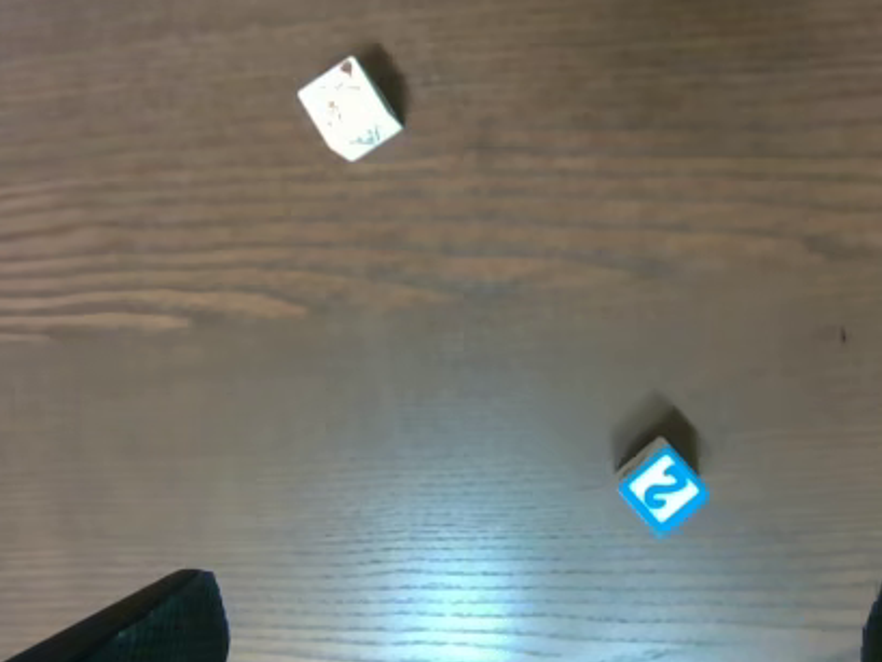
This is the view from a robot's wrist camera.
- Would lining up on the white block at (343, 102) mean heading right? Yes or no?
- no
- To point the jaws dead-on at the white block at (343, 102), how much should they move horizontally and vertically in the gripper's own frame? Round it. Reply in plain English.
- To center the white block at (343, 102) on the tool axis, the gripper moves 9cm to the left and 4cm up.
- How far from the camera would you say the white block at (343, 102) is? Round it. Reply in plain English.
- From the lens, the white block at (343, 102) is about 31cm away.
